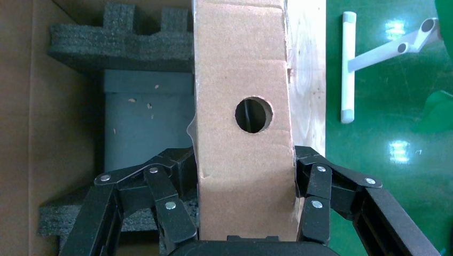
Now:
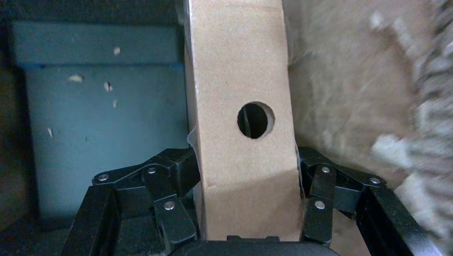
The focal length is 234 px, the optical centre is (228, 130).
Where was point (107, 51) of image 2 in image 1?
[151, 86]
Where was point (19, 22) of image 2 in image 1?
[107, 69]
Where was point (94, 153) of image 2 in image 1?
[137, 145]
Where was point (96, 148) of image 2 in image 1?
[139, 143]
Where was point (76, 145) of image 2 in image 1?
[127, 140]
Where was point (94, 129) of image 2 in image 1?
[139, 131]
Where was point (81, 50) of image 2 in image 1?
[137, 85]
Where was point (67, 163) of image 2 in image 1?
[121, 150]
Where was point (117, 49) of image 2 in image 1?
[157, 85]
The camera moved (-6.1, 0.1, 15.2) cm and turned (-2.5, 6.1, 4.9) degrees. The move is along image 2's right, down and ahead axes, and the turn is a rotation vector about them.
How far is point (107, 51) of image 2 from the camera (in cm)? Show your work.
Match in image 1: (151, 86)
Lens distortion: small
Without the rotation = (151, 86) rotated by (2.5, -6.1, -4.9) degrees = (117, 81)
Parallax in y = 81 - 51 = 30 px
Pixels from centre = 81 - 130 = -49 px
Depth = (focal length × move down - pixels from centre × move ahead) / parallax = (234 × 0.1 - (-49) × 15.2) / 30 = (23.4 - (-744.8)) / 30 = 768.2 / 30 = 25.6 cm
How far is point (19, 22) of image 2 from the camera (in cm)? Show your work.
Match in image 1: (107, 69)
Lens distortion: small
Without the rotation = (107, 69) rotated by (2.5, -6.1, -4.9) degrees = (66, 66)
Parallax in x = 66 - 19 = 47 px
Pixels from centre = 66 - 228 = -162 px
Depth = (focal length × move right - pixels from centre × move ahead) / parallax = (234 × (-6.1) - (-162) × 15.2) / 47 = (-1427.4 - (-2462.4)) / 47 = 1035 / 47 = 22.0 cm
